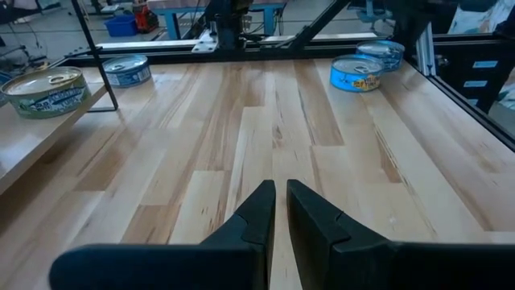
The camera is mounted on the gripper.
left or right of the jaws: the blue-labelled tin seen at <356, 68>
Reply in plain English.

Right.

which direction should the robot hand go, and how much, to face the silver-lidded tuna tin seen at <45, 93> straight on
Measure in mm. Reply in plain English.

263 mm left and 12 mm up in the gripper frame.

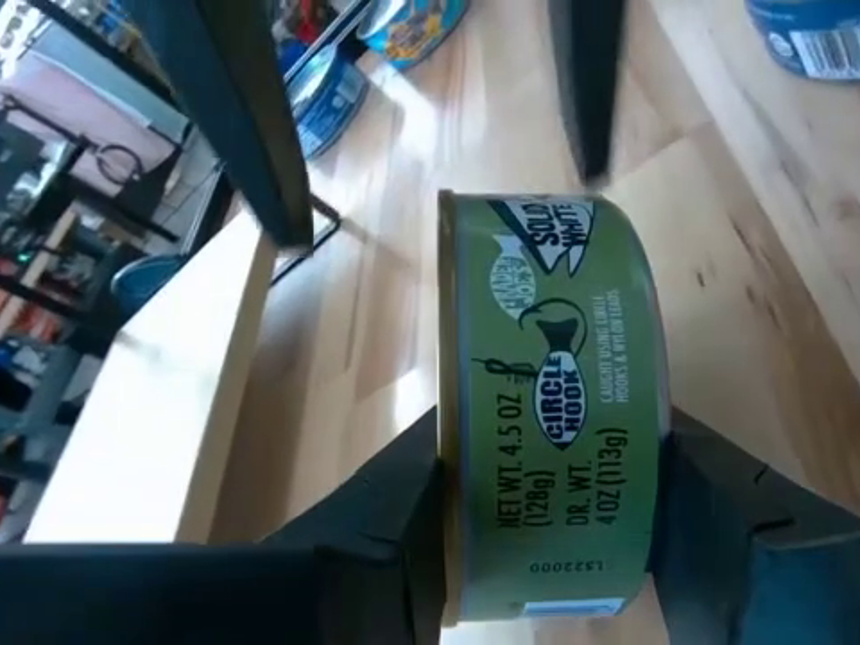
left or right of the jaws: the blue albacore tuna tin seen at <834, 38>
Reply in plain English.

Right.

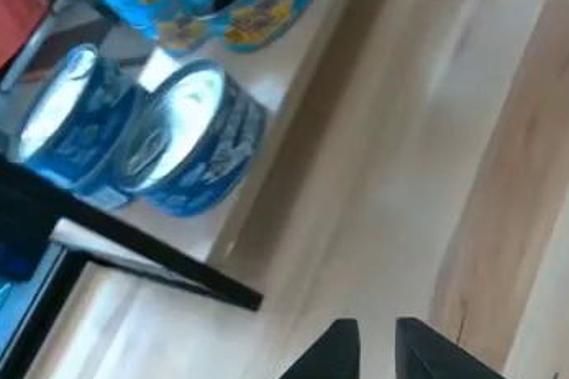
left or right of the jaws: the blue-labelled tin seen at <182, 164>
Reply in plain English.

Left.

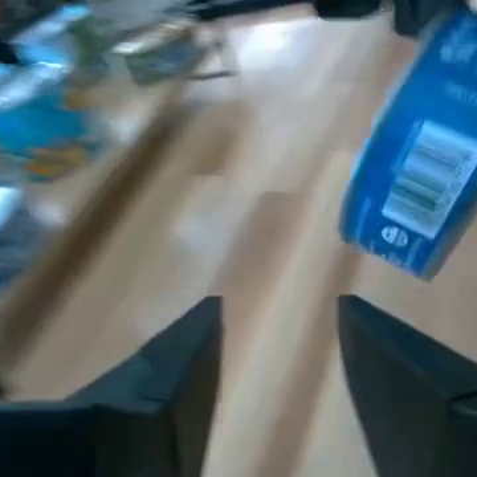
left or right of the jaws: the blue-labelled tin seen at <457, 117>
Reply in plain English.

Right.

